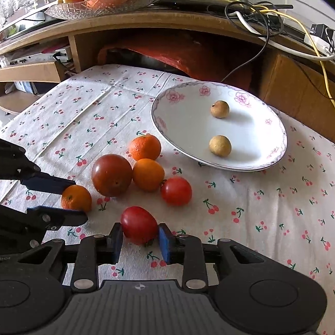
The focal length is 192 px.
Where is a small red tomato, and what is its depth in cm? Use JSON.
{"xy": [176, 191], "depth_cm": 17.1}
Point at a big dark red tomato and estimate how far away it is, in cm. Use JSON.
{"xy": [112, 175], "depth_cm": 17.4}
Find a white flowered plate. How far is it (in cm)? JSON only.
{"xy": [181, 123], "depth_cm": 24.5}
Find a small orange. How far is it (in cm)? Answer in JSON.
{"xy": [76, 198], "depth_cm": 16.9}
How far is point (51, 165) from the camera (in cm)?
22.3
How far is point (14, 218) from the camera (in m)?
0.107
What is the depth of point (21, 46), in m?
0.320
